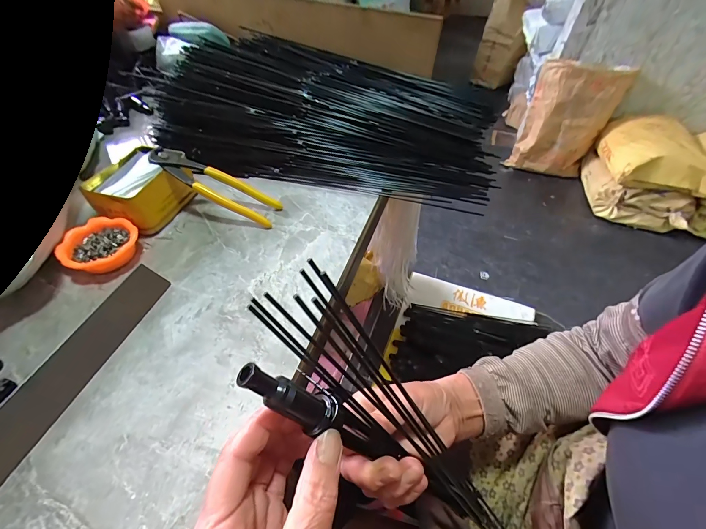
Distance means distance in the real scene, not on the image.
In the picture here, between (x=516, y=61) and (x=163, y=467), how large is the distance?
285.9 cm

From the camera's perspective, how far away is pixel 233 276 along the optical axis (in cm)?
36.8

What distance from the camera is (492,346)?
1.118 m

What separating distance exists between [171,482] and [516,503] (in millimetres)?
362

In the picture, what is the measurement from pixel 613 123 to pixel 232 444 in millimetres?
2285

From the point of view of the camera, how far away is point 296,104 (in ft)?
1.807

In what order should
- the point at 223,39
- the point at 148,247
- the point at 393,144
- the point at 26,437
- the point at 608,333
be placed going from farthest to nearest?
the point at 223,39, the point at 393,144, the point at 148,247, the point at 608,333, the point at 26,437

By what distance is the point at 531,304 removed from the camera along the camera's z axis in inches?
51.88

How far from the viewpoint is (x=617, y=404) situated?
0.786 ft

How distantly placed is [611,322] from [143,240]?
21.04 inches

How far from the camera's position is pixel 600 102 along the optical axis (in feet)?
5.259

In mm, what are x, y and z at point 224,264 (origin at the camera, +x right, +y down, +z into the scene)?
(-152, 0, 381)

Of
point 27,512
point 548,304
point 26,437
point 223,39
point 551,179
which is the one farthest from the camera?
point 551,179

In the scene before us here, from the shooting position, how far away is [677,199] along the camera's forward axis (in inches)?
60.65

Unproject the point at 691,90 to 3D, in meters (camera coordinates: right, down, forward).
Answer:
(1.745, -0.896, 1.656)

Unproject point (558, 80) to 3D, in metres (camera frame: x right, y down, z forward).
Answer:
(1.001, -0.894, 1.564)

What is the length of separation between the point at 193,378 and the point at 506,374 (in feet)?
0.994

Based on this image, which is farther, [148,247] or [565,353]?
[148,247]

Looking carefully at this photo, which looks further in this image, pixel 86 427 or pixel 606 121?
pixel 606 121

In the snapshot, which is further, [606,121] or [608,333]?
[606,121]

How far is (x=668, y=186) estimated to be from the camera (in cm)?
153.6

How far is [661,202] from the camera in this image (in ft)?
5.123

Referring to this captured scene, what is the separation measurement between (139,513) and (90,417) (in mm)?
91
